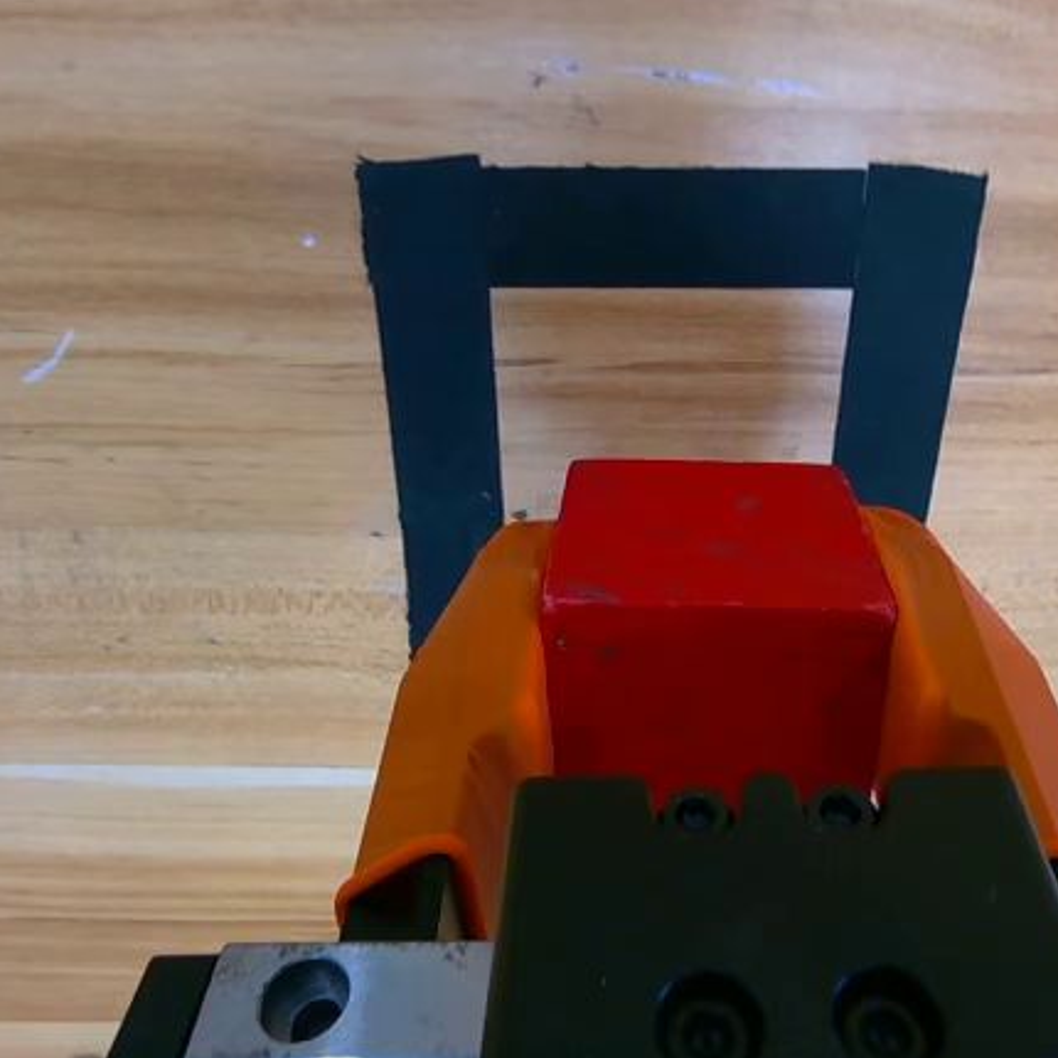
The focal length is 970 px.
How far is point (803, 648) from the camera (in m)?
0.113
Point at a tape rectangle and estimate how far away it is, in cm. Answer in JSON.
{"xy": [451, 392], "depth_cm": 17.5}
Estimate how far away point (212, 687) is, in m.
0.205
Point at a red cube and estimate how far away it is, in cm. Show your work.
Pixel: (717, 618)
Opposite edges: (547, 632), (891, 632)
Size in the image = 891 - 547 = 344 px
Physical size ~ 4.0 cm
Depth = focal length * physical size / size in the image = 970 * 4.0 / 344 = 11.3 cm
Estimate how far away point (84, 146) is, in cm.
15.4
